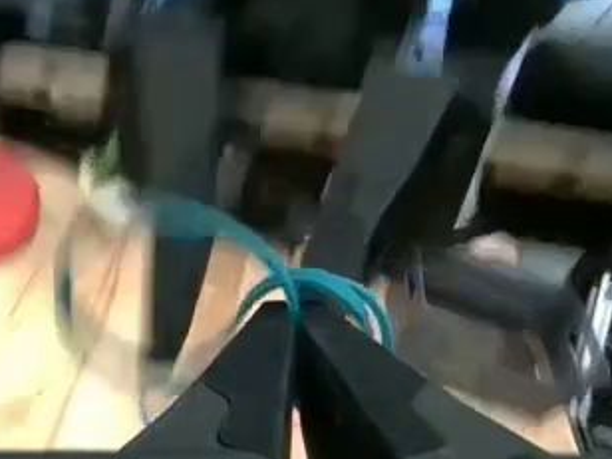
- What distance is pixel (229, 76) from the camera at in centimeters? No need to be exact. Tell me briefly.
- Estimated at 17 centimeters.
- Is pixel (577, 140) farther from the camera than pixel (346, 165), or is it the other way around? Tell me briefly.
- Pixel (577, 140) is the more distant one.
- How do pixel (430, 396) and pixel (595, 255) compare, which is closer to the camera? Tell me briefly.
- Pixel (430, 396) is the nearer one.
- How far into the scene is pixel (12, 54), counting from the camera in centimeters? No need to be exact. Tell me briefly.
- Looks like 17 centimeters.
- what is distance of pixel (44, 362) to the camera
Answer in centimeters. No need to be exact. Tell me briefly.
- Pixel (44, 362) sits about 49 centimeters away.
- dist pixel (595, 255) to pixel (346, 165) in centimeters? No need to be exact. Tell me briefly.
- 8 centimeters
